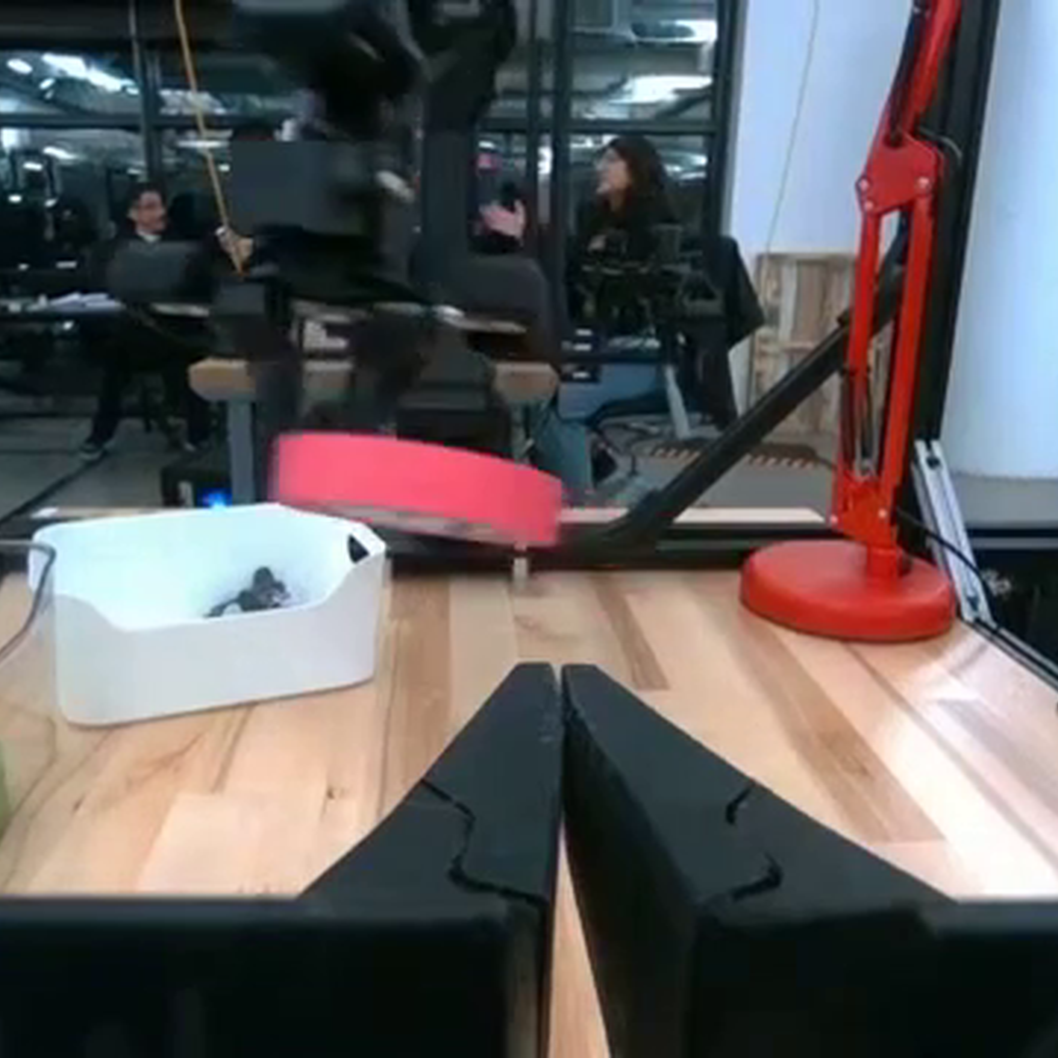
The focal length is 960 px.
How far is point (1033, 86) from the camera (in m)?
3.890
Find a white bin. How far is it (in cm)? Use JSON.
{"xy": [157, 659], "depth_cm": 51.3}
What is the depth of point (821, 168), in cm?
449.2
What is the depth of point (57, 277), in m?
4.206
